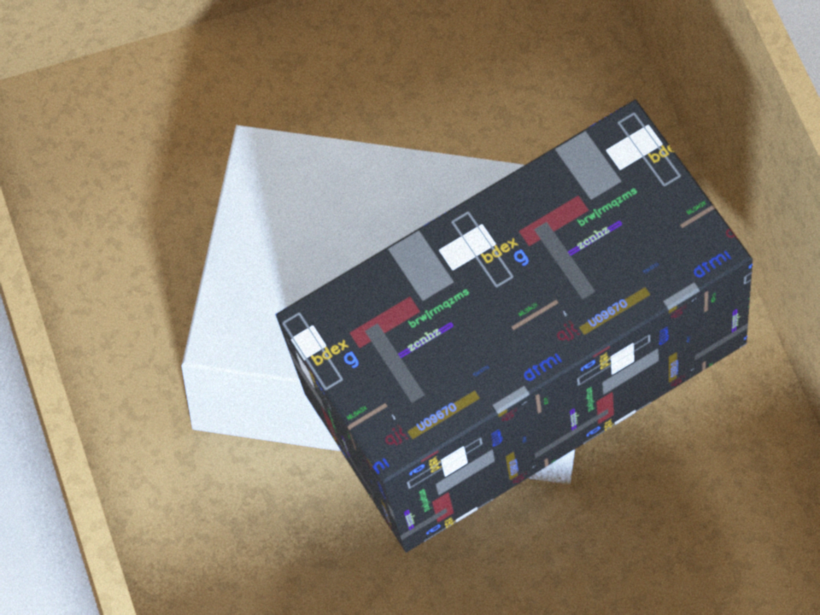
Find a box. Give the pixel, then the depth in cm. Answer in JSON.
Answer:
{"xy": [521, 324], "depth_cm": 80.7}

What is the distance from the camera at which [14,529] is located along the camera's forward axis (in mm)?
912

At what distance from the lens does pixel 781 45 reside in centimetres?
85.9

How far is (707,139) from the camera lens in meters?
0.95

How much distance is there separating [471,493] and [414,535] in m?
0.02

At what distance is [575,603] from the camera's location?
2.937 feet

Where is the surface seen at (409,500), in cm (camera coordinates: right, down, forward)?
(0.0, 5.9, 81.9)

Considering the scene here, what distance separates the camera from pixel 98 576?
2.540 feet

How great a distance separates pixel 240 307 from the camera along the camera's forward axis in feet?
2.92

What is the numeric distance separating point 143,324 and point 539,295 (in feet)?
0.62

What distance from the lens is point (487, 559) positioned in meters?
0.90

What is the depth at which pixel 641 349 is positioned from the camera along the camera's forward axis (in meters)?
0.82

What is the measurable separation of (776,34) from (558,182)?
0.310 ft

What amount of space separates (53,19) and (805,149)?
28.4 centimetres

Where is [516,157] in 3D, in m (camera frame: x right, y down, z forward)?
(0.038, -0.054, 0.976)

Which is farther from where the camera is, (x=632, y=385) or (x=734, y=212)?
(x=734, y=212)

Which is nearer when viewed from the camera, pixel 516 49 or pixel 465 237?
pixel 465 237
